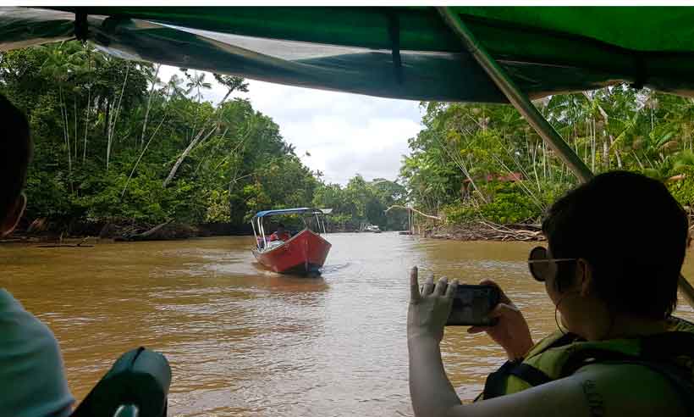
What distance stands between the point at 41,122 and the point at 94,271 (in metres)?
13.1

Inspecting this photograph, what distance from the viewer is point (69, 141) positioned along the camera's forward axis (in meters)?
23.5

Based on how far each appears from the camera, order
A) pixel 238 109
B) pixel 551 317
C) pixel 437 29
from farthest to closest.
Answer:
pixel 238 109 → pixel 551 317 → pixel 437 29

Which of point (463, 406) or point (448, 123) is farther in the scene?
point (448, 123)

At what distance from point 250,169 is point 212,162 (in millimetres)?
6287

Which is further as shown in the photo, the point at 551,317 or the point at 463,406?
the point at 551,317

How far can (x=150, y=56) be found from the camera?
5.30 ft

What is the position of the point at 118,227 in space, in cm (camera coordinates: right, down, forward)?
(-1042, 87, 2467)

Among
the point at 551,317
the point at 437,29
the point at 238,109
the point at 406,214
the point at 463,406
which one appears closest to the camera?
the point at 463,406

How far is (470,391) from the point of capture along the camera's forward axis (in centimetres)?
369

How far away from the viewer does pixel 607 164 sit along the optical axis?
59.6ft

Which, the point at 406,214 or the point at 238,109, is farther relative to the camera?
the point at 406,214

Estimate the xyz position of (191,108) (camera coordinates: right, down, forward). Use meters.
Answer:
(-8.79, -5.67, 30.55)

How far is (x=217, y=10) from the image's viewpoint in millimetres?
1397

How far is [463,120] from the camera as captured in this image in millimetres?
24625

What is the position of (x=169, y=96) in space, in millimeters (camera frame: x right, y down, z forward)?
(-9322, -5896, 28391)

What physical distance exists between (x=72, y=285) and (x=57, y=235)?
15599mm

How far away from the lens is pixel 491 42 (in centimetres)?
151

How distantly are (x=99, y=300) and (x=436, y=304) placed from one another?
7.96 m

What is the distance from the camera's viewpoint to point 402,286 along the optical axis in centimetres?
952

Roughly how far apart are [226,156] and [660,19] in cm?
3162

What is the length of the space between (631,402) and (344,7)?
1122mm

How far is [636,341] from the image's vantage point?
2.22ft
